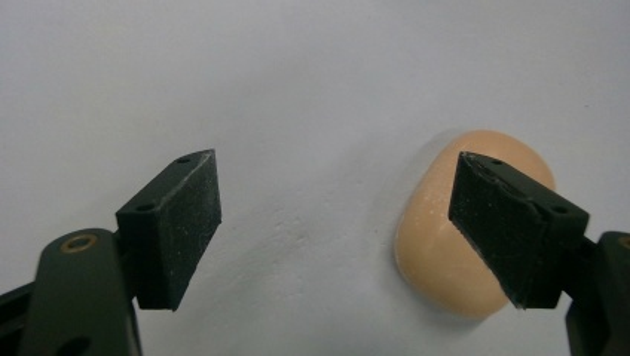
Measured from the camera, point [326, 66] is 19.4 cm away.
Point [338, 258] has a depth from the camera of 15.2 cm.
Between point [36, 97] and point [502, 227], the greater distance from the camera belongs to point [36, 97].
